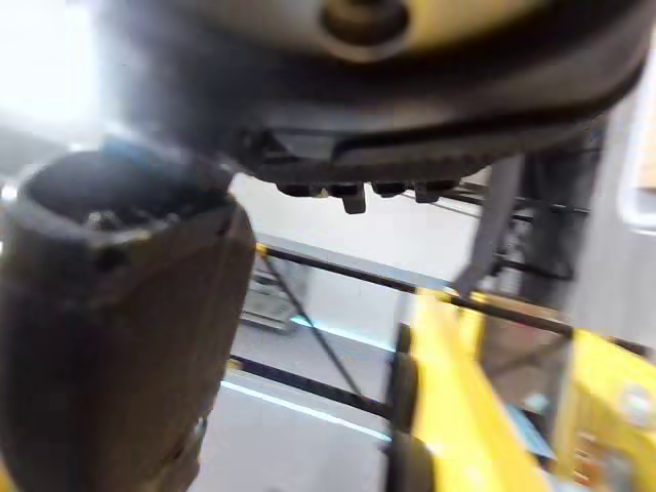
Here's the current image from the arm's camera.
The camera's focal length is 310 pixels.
Pixel (146, 229) has a depth from the camera of 51 millimetres.
The distance from pixel (513, 70) to pixel (196, 179) is 57 millimetres.
From the viewpoint of this photo, pixel (251, 246) is 75 millimetres away.
The picture puts pixel (172, 399) at a depth of 68 millimetres.
From where the picture was taken, pixel (196, 179) is about 61 millimetres away.
Looking through the camera, pixel (513, 70) is about 48 millimetres away.
Measured from the camera, pixel (135, 274) is 50 millimetres away.
